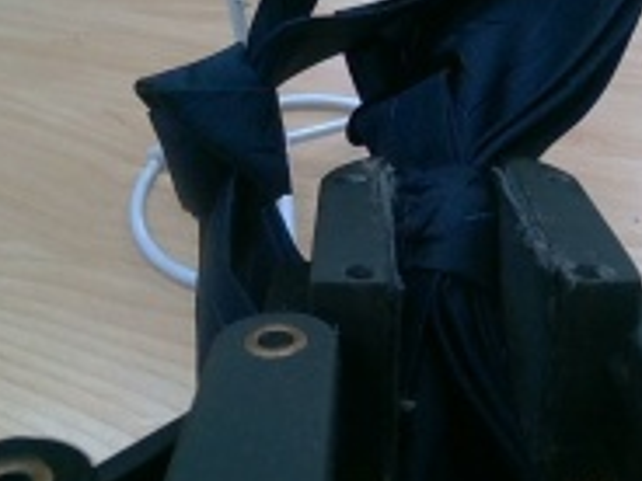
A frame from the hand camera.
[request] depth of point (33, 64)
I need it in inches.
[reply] 17.6
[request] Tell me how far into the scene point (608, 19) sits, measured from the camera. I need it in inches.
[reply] 4.2
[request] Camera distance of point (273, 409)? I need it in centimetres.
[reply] 6.1
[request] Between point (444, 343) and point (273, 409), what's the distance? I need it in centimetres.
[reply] 3.4
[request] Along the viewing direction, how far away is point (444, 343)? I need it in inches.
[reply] 3.5
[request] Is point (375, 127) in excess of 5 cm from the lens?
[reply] Yes.
